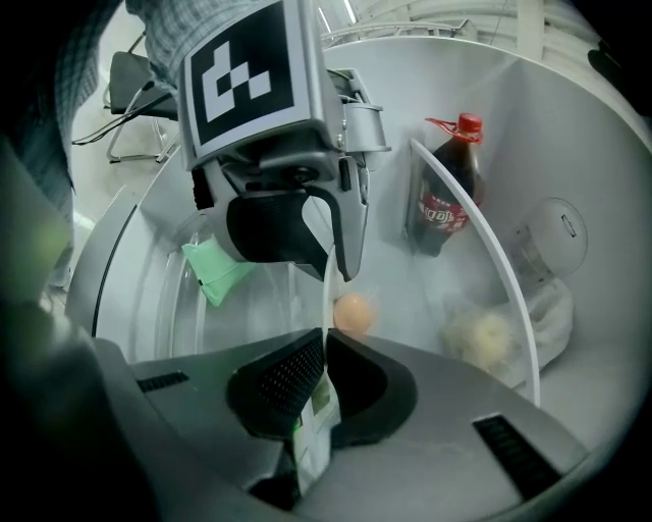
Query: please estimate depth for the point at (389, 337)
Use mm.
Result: approximately 332 millimetres
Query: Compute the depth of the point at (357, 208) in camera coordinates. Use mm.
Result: approximately 122 millimetres
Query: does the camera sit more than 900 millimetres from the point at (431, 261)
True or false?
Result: false
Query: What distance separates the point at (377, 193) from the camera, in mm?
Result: approximately 282 millimetres
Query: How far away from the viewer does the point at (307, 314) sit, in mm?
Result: approximately 418 millimetres
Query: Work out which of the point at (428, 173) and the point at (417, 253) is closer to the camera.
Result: the point at (428, 173)
